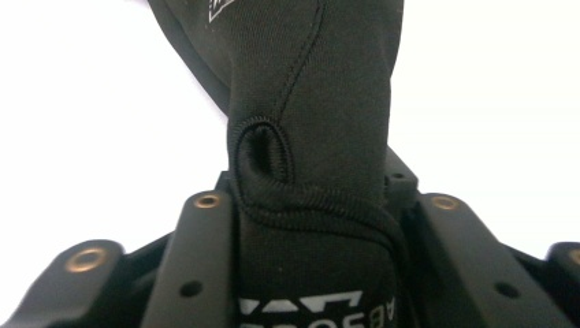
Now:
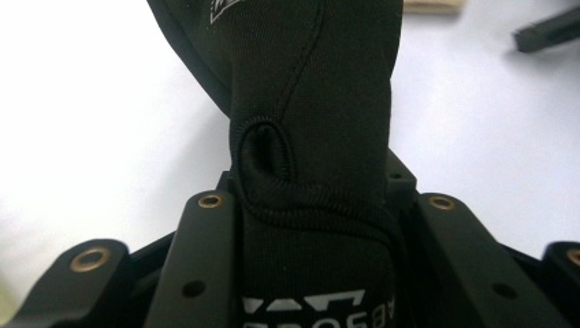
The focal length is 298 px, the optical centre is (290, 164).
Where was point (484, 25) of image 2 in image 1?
out of view
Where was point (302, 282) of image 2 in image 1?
moved
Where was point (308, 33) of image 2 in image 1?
moved
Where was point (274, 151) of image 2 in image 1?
moved
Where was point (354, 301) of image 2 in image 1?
moved
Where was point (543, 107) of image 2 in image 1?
out of view
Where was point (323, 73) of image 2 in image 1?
moved
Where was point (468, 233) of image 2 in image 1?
on the gripper
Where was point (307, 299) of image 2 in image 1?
moved
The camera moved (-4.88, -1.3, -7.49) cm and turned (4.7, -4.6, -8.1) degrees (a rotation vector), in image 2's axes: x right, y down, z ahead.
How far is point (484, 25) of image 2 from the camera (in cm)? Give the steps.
Same point in image 1: out of view, so can't triangulate
Depth by eye ≈ 23.4 cm
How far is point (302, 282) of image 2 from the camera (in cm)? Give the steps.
Same point in image 1: it moved, so can't triangulate
Depth by eye ≈ 6.3 cm
